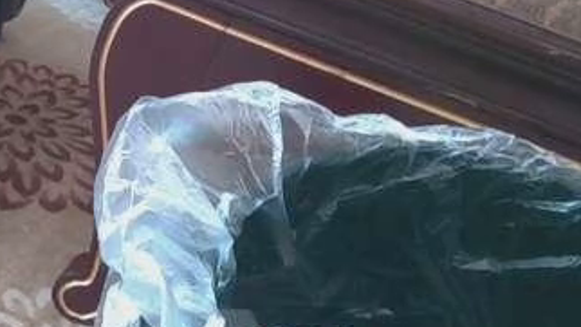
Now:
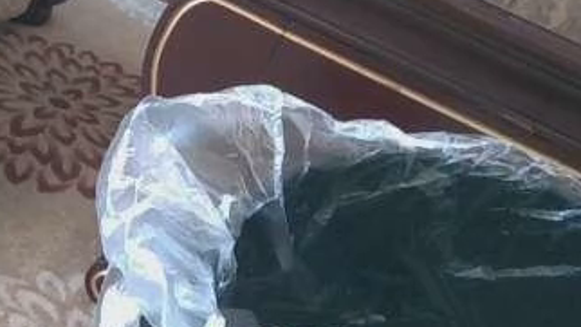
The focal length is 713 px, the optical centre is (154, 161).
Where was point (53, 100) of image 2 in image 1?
[9, 117]
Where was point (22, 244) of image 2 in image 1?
out of view
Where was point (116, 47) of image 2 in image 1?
[71, 59]
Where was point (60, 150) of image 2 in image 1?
[19, 167]
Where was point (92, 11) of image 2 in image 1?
[45, 25]
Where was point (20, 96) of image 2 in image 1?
out of view
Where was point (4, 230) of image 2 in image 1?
out of view
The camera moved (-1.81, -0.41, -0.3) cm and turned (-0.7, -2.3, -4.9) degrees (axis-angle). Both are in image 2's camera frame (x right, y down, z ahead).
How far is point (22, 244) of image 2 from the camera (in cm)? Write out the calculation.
Same point in image 1: out of view, so can't triangulate
Depth by eye ≈ 91.4 cm
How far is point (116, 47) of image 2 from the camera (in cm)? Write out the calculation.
Same point in image 1: (71, 59)
Lens distortion: small
With the camera's turn undone = (71, 59) rotated by (0.7, 2.3, 4.9) degrees = (109, 45)
Shift in x = 109 − 116 = -7 px, too small to triangulate
Depth by eye ≈ 159.6 cm
